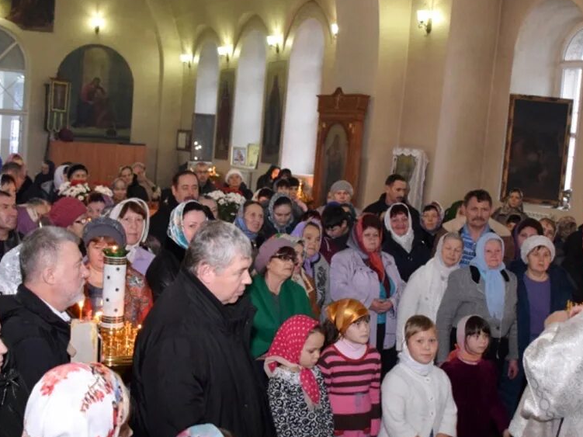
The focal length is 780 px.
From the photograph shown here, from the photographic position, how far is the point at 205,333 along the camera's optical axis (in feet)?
9.41

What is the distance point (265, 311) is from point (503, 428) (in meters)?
1.73

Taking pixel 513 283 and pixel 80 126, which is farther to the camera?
pixel 80 126

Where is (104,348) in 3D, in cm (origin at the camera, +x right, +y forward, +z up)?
(-94, 395, -65)

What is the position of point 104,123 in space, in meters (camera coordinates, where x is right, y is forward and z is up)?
(-5.30, 22.27, 2.69)

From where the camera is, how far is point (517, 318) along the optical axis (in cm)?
585

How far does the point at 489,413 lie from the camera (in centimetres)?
487

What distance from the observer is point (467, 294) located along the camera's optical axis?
18.6 ft

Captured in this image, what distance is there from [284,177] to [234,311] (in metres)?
7.58

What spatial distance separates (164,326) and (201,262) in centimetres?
27

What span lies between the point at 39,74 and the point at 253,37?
6.33 meters

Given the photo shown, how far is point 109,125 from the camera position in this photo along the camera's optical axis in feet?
73.3

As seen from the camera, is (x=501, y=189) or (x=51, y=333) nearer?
(x=51, y=333)

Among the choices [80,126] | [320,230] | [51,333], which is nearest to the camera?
[51,333]

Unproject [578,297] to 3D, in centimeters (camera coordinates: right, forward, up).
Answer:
(246, 664, -68)

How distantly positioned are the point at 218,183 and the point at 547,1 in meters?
7.42

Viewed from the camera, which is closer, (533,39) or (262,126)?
(533,39)

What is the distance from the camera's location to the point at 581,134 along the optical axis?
35.7ft

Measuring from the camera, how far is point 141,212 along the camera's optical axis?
559cm

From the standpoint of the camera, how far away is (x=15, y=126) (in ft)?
70.6

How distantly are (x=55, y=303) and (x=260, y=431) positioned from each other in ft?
3.03

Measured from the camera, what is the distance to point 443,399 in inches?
173

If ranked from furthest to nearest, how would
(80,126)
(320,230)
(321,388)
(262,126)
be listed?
(80,126)
(262,126)
(320,230)
(321,388)
